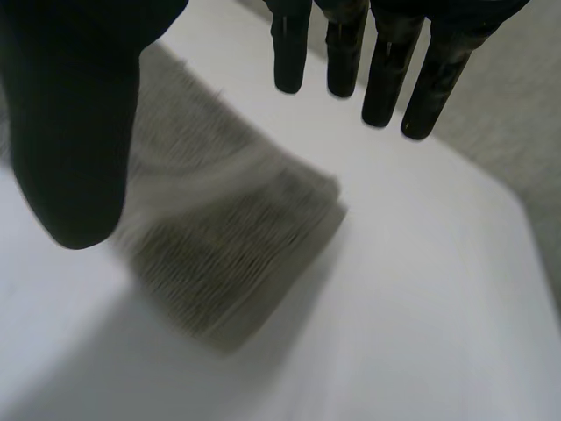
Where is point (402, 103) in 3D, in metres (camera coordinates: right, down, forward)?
(0.224, -0.185, 0.616)

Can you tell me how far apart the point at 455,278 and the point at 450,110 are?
313mm

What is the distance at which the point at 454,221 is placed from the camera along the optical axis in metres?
0.492

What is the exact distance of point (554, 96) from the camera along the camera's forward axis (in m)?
0.523

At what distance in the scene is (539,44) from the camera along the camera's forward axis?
501 millimetres

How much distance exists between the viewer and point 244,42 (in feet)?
1.806

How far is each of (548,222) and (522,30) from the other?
0.333 metres

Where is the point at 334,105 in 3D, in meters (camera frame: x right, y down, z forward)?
(0.091, -0.162, 0.549)

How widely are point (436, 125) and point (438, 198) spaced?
16.8 centimetres

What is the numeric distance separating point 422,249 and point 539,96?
1.090 feet

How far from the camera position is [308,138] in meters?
0.478

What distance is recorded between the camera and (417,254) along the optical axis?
42.4 centimetres

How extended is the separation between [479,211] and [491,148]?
0.137m

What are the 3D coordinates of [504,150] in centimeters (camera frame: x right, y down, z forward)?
(38.9, -9.8, 58.6)

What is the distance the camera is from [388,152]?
0.540m

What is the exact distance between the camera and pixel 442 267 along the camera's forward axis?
0.426 m

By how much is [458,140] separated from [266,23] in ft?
1.319

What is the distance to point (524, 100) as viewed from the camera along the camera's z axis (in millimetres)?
540
